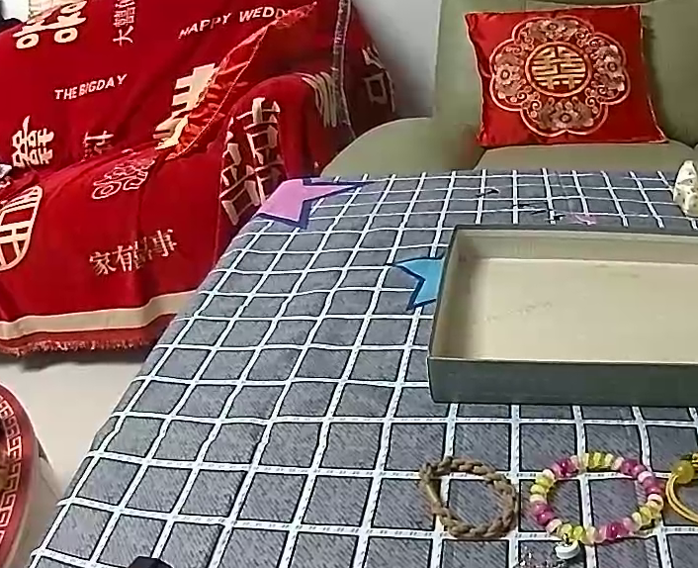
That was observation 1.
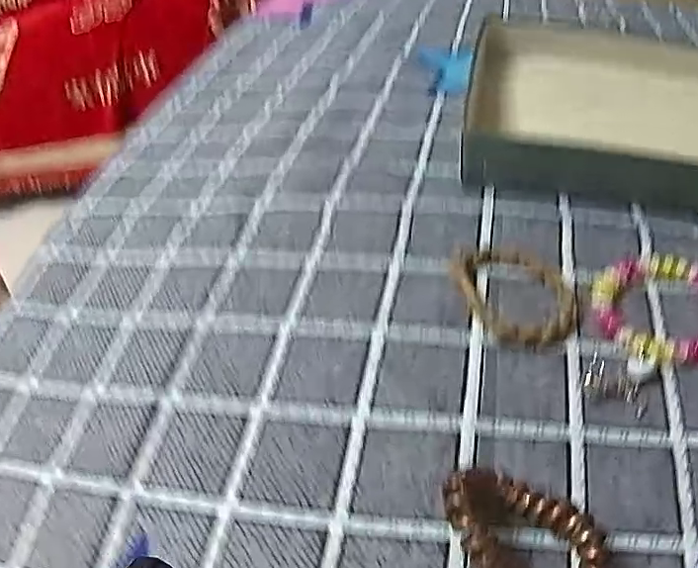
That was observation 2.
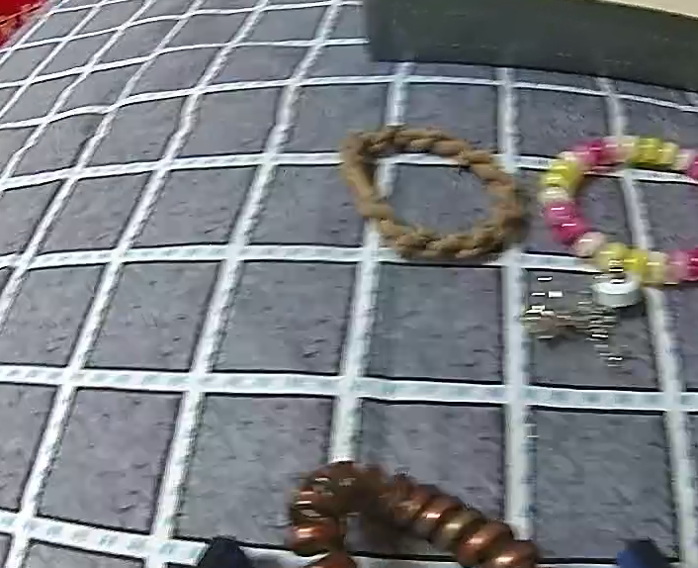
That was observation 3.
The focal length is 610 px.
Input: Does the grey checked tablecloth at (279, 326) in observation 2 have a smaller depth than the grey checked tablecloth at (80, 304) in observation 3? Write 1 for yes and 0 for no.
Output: 0
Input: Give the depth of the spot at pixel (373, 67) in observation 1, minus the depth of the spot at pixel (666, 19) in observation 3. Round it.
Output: 1.6 m.
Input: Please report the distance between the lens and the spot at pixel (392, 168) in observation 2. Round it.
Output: 0.3 m.
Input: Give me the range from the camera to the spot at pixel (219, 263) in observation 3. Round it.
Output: 0.2 m.
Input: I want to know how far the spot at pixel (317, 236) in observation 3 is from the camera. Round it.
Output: 0.2 m.
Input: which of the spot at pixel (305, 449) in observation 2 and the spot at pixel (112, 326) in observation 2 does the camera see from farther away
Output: The spot at pixel (112, 326) in observation 2.
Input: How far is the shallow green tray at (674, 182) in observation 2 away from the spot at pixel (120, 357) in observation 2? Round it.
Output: 0.3 m.
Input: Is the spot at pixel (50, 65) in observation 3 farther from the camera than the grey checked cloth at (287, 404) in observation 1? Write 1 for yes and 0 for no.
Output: 0
